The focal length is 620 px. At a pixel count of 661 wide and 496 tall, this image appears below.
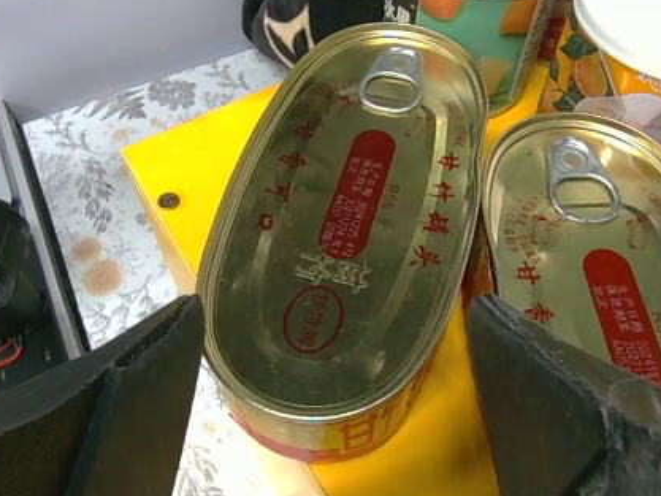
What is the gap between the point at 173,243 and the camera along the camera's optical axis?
0.730 ft

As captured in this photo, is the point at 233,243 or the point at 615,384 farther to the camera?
the point at 233,243

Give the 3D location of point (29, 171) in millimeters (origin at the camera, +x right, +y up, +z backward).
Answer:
(-337, 85, -693)

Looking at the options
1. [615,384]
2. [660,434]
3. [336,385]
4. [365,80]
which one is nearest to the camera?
[660,434]

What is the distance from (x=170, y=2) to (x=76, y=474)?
0.770 meters

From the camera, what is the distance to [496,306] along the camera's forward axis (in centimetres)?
13.1

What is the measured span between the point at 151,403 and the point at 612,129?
160 mm

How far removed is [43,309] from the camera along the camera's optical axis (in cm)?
58.3

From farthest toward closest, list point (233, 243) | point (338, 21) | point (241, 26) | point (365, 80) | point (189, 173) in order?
point (241, 26) → point (338, 21) → point (189, 173) → point (365, 80) → point (233, 243)

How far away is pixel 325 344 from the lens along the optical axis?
15.5cm

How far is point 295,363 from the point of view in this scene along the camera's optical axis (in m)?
0.153

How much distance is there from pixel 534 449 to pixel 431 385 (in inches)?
3.51

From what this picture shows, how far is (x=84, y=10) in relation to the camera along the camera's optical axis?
2.340 feet

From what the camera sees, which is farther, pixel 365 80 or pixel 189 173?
pixel 189 173

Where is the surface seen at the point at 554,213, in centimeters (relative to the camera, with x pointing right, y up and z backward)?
(6.6, 1.0, -18.1)

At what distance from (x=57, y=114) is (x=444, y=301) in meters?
0.706

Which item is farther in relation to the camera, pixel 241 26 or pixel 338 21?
pixel 241 26

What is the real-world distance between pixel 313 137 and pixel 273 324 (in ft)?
0.213

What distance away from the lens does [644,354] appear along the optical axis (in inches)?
6.15

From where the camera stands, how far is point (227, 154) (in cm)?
24.4

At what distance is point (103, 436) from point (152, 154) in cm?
17.3

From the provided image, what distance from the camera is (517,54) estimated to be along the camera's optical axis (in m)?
0.221

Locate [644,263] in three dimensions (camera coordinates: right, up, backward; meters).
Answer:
(0.088, -0.004, -0.171)
